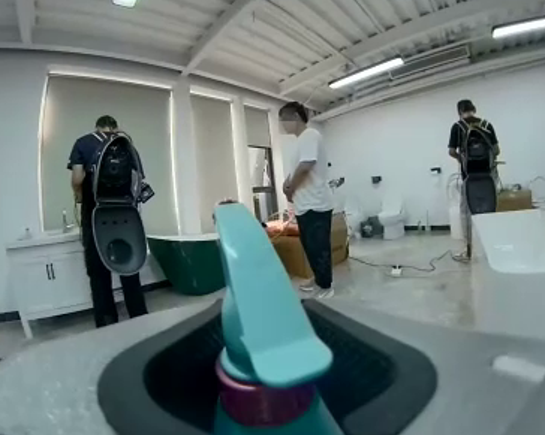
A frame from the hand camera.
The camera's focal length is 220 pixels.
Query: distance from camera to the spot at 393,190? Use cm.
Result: Roughly 410 cm from the viewpoint.
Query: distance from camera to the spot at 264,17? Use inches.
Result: Maybe 77 in.
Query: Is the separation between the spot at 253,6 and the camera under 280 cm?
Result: yep
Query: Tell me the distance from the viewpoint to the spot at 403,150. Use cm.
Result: Roughly 381 cm from the viewpoint.
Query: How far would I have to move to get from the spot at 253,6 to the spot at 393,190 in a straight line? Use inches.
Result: About 152 in.
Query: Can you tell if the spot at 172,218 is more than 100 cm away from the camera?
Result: yep
